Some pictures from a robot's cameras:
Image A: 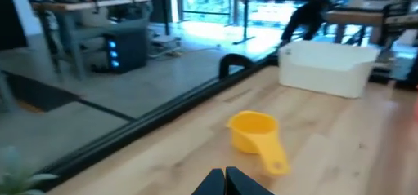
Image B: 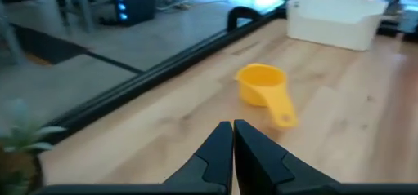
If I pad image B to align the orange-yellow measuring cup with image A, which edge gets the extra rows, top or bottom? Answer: Top.
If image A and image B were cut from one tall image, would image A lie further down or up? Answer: Up.
